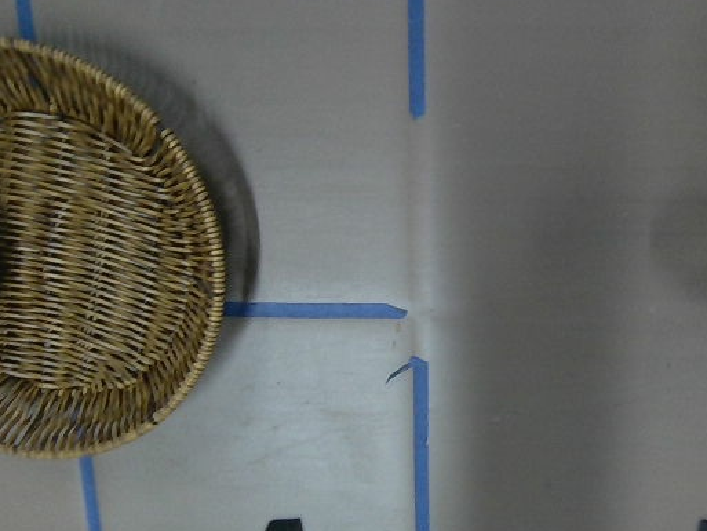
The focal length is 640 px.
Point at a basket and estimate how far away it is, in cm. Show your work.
Location: (106, 298)
Endpoints: (106, 75), (106, 448)
Size in pixels = 448 − 75 = 373 px
Physical size ≈ 22.9 cm
Distance = focal length × physical size ÷ size in pixels = 640 × 22.9 ÷ 373 = 39.3 cm
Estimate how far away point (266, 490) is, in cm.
45.3
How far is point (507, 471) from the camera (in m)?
0.441
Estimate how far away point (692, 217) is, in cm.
39.9
